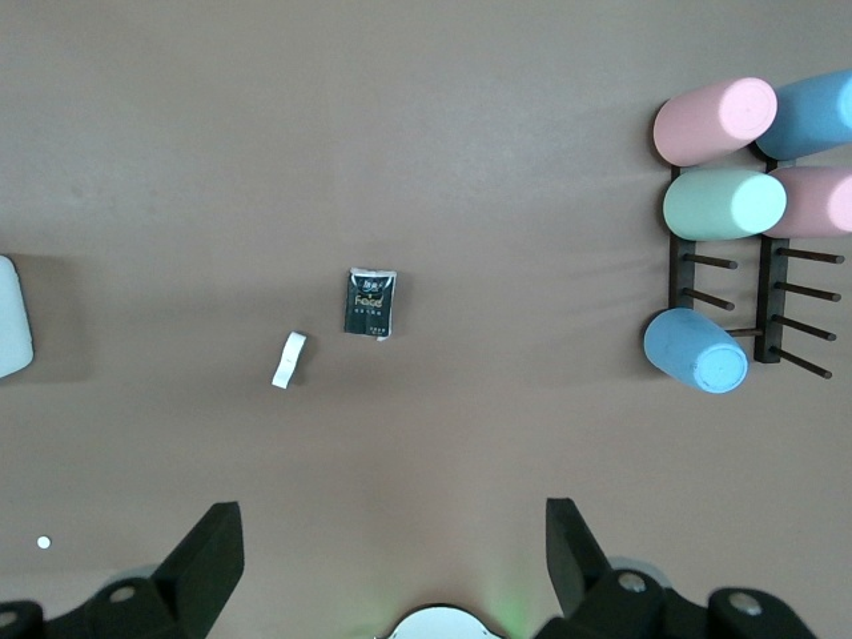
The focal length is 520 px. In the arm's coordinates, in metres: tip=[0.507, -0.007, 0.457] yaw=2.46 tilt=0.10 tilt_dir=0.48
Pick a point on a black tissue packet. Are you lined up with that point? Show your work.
Black tissue packet: pixel (370, 286)
Going straight down, the gripper lands at: (431, 292)
Offset right in the picture ≈ -0.068 m
Offset up in the picture ≈ 0.011 m
Picture right, in the arm's axes = (cos(yaw), sin(yaw)) = (cos(2.46), sin(2.46)) = (-0.777, 0.630)
Picture up, in the arm's axes = (-sin(yaw), cos(yaw)) = (-0.630, -0.777)
Move = offset right × picture right + offset up × picture up = -0.068 × (-0.777, 0.630) + 0.011 × (-0.630, -0.777) = (0.046, -0.051) m
New position = tip + move = (0.507, -0.007) + (0.046, -0.051) = (0.553, -0.058) m
Distance to move = √(0.046² + (-0.051)²) = 0.069 m
Lined up (within 0.02 m)? 0.069 ≥ 0.02, so no
